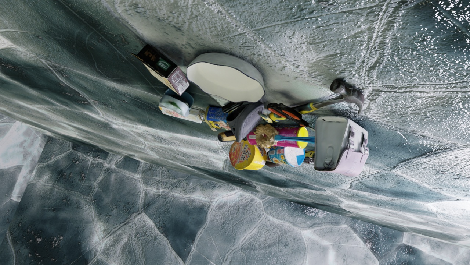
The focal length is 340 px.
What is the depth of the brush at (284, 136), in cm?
106.8
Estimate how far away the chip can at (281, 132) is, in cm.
115.8
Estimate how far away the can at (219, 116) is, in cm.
116.2
